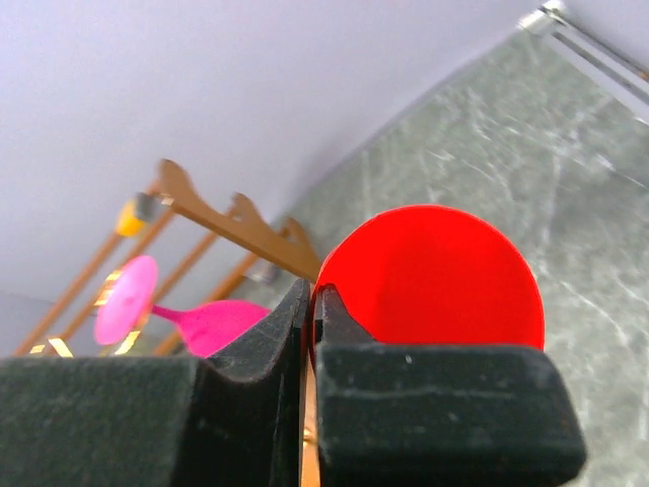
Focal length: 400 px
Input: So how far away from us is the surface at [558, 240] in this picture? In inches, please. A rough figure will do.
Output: 18
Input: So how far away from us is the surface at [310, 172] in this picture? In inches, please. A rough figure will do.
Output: 32
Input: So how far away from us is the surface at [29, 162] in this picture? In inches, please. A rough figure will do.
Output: 27
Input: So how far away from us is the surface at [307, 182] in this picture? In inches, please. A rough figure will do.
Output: 33
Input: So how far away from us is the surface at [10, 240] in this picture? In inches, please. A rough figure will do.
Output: 31
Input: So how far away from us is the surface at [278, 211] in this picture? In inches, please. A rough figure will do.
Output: 34
